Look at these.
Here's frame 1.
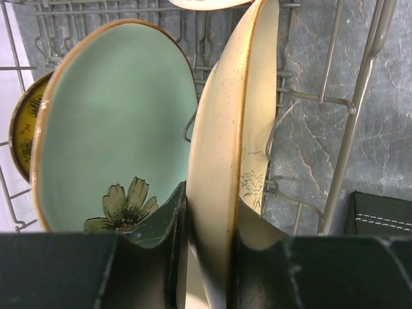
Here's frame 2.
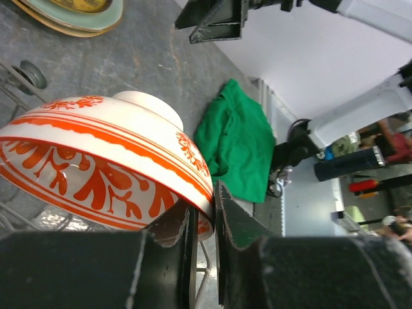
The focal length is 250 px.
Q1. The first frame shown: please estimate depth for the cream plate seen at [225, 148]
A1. Close to 88 mm.

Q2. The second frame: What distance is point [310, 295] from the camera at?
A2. 30 mm or so.

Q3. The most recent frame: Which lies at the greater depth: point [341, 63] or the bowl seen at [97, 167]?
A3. Point [341, 63] is farther.

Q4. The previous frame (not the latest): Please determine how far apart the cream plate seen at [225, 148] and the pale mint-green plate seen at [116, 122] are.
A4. It's about 130 mm.

